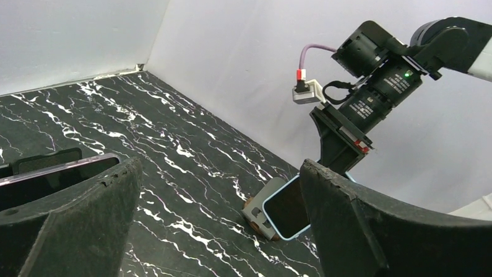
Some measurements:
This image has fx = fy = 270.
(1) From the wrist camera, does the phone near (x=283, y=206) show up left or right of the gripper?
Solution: Right.
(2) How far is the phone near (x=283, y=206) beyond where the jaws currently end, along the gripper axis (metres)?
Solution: Roughly 0.104 m.
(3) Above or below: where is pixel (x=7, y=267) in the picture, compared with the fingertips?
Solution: Below.
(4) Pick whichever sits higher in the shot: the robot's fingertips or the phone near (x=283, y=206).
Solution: The robot's fingertips.
